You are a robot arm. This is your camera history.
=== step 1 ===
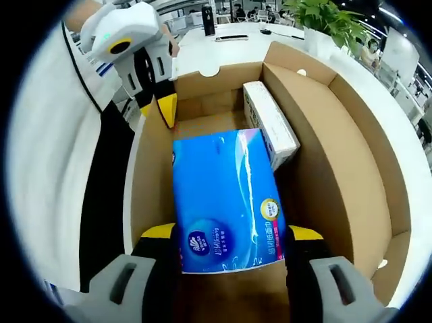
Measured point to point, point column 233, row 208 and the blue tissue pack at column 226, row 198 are 0.4 in apart.
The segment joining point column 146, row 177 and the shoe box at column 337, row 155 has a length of 6.6 in.
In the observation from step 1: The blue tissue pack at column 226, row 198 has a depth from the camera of 4.3 in.
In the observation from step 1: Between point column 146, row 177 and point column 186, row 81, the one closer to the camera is point column 146, row 177.
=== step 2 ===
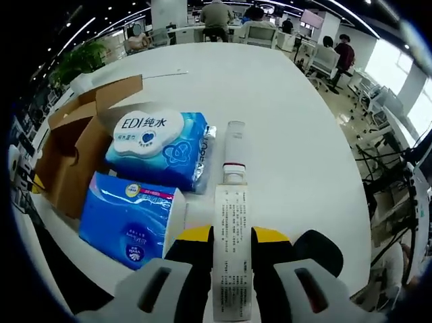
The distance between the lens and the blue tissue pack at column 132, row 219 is 4.1 in.
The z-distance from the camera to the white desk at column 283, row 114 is 10.9 in.
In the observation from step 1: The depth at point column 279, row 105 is 5.6 in.
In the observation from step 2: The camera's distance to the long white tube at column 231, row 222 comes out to 3.9 in.
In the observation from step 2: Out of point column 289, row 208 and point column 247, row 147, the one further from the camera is point column 247, row 147.
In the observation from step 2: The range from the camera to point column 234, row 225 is 3.9 in.
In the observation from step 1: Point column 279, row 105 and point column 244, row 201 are 4.4 in apart.
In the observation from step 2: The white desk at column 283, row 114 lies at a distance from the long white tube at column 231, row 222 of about 10.3 in.
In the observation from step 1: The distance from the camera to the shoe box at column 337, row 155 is 3.6 in.
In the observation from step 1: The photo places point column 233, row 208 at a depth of 4.1 in.
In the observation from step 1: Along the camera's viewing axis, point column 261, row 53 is 5.7 in out.
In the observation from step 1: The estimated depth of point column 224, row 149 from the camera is 5.0 in.
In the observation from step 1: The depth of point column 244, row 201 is 4.2 in.
